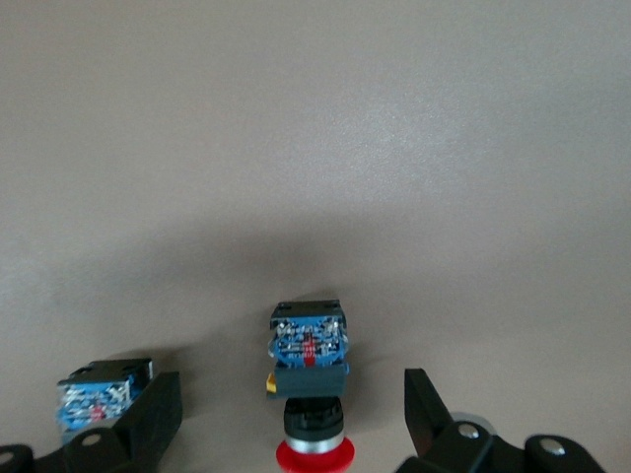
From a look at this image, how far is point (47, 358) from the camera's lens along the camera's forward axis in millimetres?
205

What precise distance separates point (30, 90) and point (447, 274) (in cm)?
23.2

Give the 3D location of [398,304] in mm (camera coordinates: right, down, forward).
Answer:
(42, 34, 199)

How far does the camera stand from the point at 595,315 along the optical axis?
0.646ft

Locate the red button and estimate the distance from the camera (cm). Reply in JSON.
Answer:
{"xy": [315, 457], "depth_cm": 18.0}

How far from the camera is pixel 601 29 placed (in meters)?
0.183

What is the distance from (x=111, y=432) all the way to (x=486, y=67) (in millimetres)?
214

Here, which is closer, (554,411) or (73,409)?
(73,409)

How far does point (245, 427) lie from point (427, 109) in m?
0.192

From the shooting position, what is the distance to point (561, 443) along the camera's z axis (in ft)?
0.309

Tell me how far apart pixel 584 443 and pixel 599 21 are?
21.7 cm

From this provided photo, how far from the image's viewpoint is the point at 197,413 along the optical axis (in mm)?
207

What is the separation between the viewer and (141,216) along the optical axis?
0.196 metres

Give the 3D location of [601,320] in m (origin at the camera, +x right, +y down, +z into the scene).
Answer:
(0.148, 0.043, 0.197)

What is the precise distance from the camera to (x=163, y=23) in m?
0.186

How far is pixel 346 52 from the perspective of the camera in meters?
0.186
